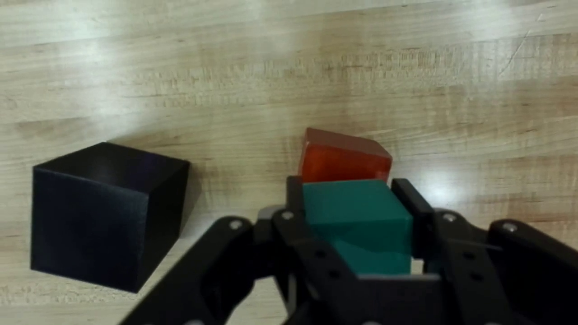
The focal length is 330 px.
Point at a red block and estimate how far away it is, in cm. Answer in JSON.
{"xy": [342, 157], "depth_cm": 17.9}
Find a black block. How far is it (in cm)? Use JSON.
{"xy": [109, 188], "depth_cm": 18.1}
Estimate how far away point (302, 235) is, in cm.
11.1
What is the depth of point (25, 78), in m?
0.240
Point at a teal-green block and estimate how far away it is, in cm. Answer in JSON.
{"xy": [358, 215], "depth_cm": 14.1}
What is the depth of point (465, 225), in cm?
12.0
